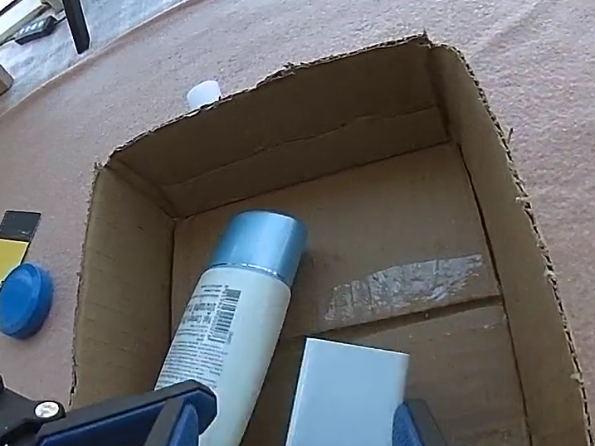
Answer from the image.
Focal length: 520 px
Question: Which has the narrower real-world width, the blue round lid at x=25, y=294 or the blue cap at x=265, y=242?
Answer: the blue cap

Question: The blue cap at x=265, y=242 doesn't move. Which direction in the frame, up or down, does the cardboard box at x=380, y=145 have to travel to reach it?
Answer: down

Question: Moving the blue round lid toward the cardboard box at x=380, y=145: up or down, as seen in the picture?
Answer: up

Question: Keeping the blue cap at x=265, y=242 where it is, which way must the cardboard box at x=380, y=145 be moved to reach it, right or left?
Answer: left

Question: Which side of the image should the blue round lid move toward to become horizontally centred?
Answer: right

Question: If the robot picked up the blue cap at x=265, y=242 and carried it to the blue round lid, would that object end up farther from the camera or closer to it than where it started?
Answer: farther

